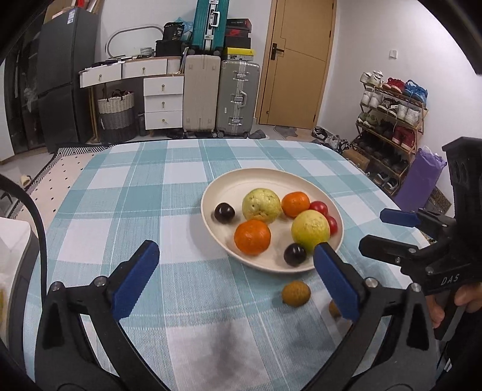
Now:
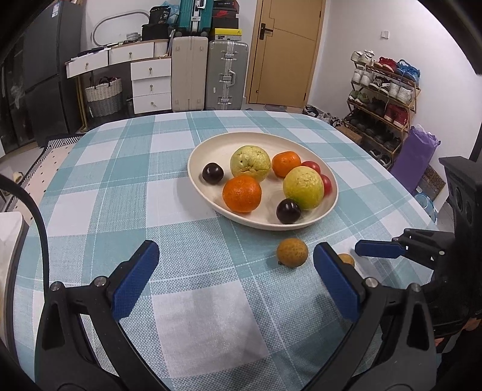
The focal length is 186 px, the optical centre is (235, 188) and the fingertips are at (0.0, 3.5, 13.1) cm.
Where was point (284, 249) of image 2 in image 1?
[289, 292]
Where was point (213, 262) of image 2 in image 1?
[223, 300]
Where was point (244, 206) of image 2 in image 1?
[254, 250]
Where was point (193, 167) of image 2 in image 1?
[206, 205]
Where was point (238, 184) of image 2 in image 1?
[249, 229]
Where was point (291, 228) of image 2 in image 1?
[296, 272]
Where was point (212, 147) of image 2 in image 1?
[224, 184]
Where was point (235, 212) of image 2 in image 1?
[245, 254]
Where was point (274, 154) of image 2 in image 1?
[285, 193]
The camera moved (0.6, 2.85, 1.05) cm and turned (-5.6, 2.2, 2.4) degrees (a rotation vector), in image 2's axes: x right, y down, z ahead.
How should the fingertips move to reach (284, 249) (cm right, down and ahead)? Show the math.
In image 1: (289, 292)
Lens distortion: too large to triangulate
Depth ≈ 15.1 cm
Right of the camera ≈ 4.2 cm
Down from the camera ≈ 5.4 cm
From the fingertips = (right, down, depth) − fingertips = (4.2, 5.4, 15.1) − (0.0, 3.5, 13.1) = (4.2, 1.9, 2.0) cm
If I closed now, would that point be between the fingertips? no
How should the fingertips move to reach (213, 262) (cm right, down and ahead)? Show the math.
In image 1: (223, 300)
Lens distortion: too large to triangulate
Depth ≈ 15.8 cm
Right of the camera ≈ -2.0 cm
Down from the camera ≈ 6.7 cm
From the fingertips = (right, down, depth) − fingertips = (-2.0, 6.7, 15.8) − (0.0, 3.5, 13.1) = (-2.0, 3.2, 2.7) cm
If I closed now, would that point be between the fingertips? no
